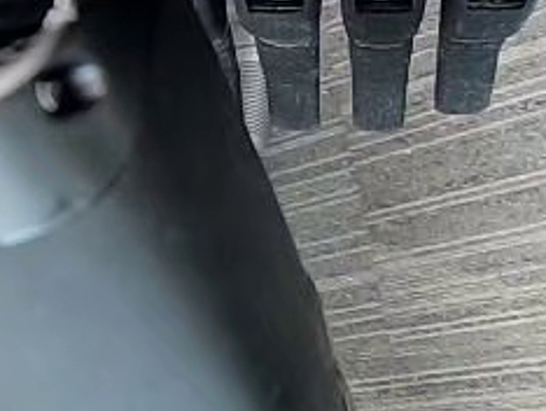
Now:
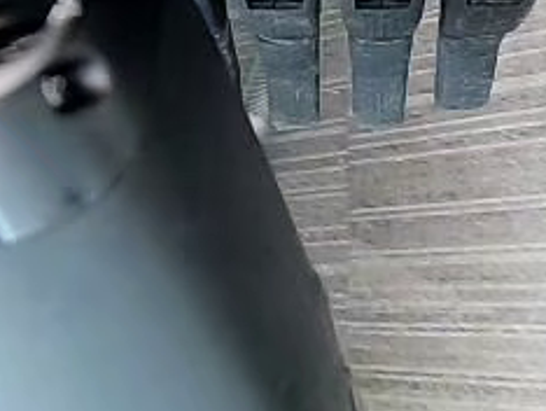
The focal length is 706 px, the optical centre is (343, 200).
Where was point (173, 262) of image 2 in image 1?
on the gripper
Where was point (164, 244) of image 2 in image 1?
on the gripper
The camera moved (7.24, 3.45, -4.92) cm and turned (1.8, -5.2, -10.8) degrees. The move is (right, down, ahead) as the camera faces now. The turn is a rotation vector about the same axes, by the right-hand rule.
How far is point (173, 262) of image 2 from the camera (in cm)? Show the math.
In image 1: it moves with the camera, so can't triangulate
Estimated depth: about 6.5 cm
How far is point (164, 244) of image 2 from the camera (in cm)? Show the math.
In image 1: it moves with the camera, so can't triangulate
Estimated depth: about 6.4 cm
